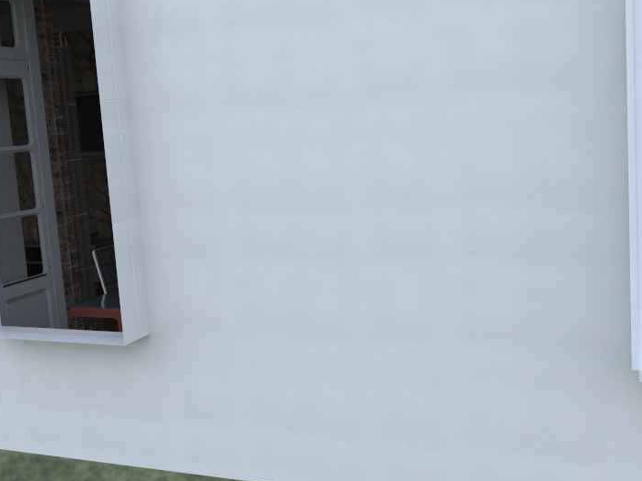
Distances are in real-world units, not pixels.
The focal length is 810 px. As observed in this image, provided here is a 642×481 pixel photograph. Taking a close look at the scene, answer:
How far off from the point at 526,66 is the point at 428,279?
0.94m

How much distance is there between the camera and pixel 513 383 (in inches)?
129

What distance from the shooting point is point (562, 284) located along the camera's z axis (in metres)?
3.13

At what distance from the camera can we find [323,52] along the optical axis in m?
3.36

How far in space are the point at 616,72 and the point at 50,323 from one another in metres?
4.20

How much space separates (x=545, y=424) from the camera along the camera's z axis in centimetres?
325

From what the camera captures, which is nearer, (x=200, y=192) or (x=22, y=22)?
(x=200, y=192)

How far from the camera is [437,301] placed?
3.35m

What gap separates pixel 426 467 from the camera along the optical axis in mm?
3490

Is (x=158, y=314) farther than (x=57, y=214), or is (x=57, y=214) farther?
(x=57, y=214)

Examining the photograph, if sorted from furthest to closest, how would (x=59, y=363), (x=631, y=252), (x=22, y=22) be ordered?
(x=22, y=22) → (x=59, y=363) → (x=631, y=252)

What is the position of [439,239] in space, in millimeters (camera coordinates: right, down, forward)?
(483, -6, 3299)

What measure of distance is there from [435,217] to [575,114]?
679 millimetres

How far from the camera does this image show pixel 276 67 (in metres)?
3.45

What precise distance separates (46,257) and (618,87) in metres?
4.06

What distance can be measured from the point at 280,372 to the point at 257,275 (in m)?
0.45

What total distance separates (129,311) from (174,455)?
0.78 m

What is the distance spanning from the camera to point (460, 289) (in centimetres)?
330

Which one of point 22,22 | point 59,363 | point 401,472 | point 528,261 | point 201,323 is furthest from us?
point 22,22

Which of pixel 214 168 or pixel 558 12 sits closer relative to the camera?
pixel 558 12

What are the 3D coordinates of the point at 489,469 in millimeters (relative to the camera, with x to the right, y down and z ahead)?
(701, 954, 3379)

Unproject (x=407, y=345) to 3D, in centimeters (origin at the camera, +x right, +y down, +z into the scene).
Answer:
(37, 45, 343)

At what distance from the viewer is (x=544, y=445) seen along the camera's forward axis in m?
3.27
